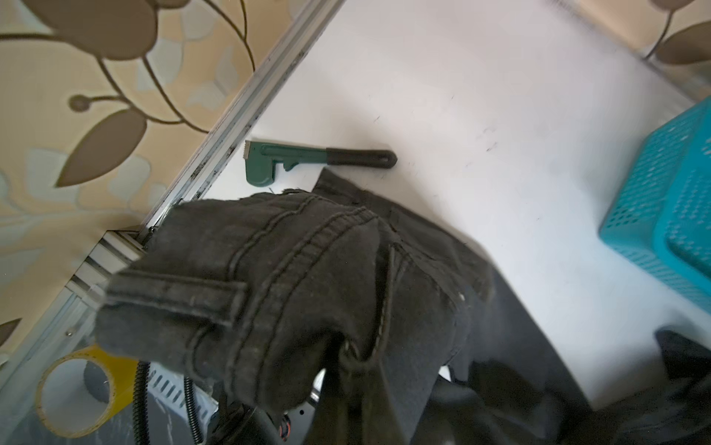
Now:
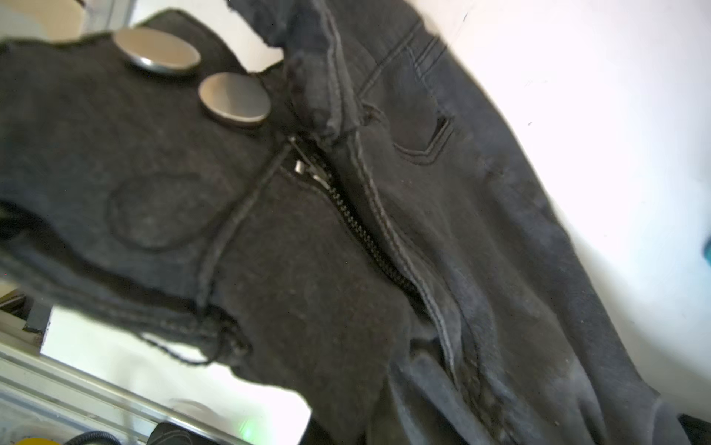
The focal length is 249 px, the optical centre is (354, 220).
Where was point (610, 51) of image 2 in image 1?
[523, 119]
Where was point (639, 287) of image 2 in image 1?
[567, 254]
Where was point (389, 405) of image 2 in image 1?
on the gripper
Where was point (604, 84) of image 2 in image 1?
[523, 134]
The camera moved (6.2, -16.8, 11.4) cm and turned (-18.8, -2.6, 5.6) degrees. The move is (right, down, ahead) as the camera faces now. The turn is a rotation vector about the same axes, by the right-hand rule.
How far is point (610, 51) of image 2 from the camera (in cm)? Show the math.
Same point in image 1: (523, 119)
Lens distortion: small, but non-square pixels can throw off triangulation
Estimated depth: about 19.5 cm
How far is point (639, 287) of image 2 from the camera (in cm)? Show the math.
Same point in image 1: (567, 254)
Lens distortion: small
Without the rotation = (567, 254) rotated by (18.8, 2.6, -5.6) degrees = (591, 148)
Parallax in y = 148 - 287 = -139 px
Pixels from centre = 148 - 220 = -72 px
Depth = (focal length * move down - pixels from centre * move ahead) / parallax = (249 * (-16.8) - (-72) * 11.4) / (-139) = (-4183.2 - (-820.8)) / (-139) = -3362.4 / (-139) = 24.2 cm
